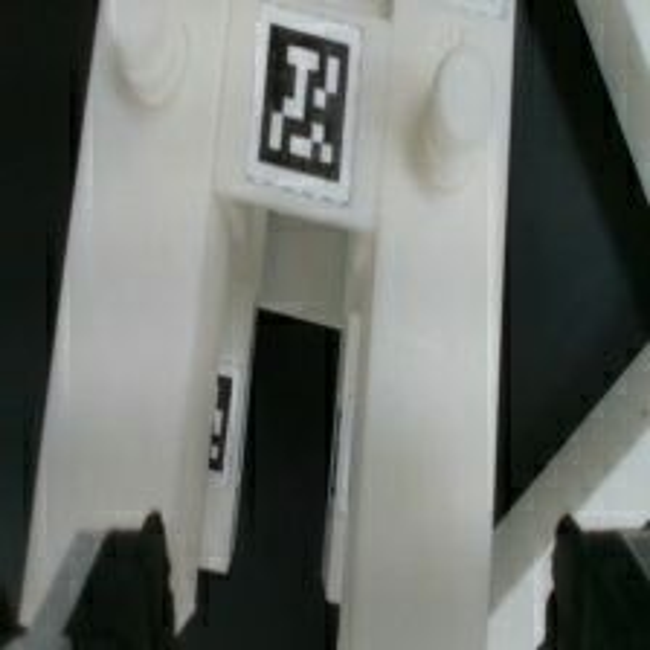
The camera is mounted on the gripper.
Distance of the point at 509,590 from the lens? The depth of the point at 509,590 is 198 mm.
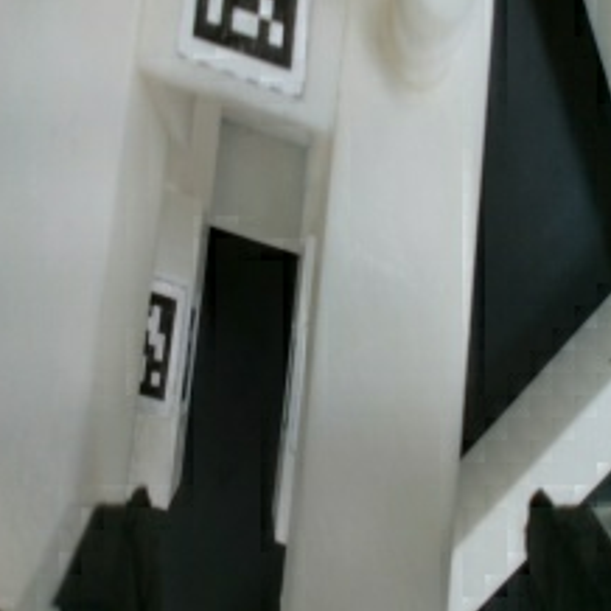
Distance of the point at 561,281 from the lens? The depth of the point at 561,281 is 198 mm.
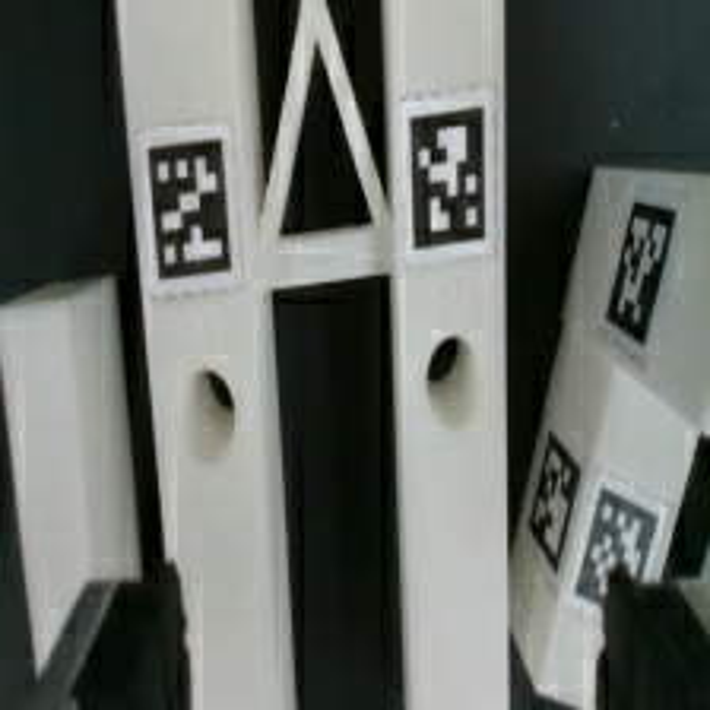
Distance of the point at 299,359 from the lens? The depth of the point at 299,359 is 171 mm.
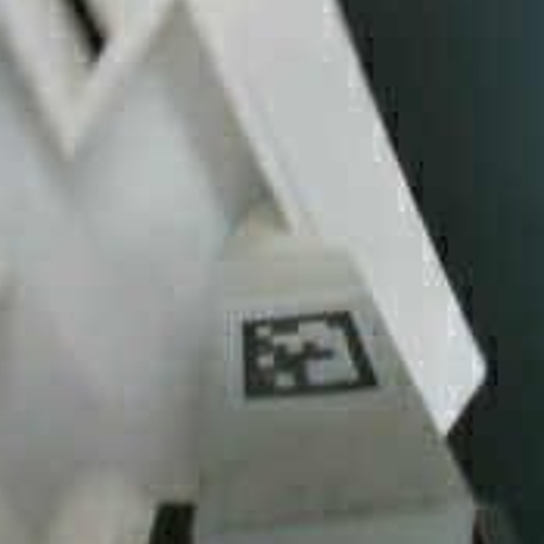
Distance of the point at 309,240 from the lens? The depth of the point at 309,240 is 115 mm.
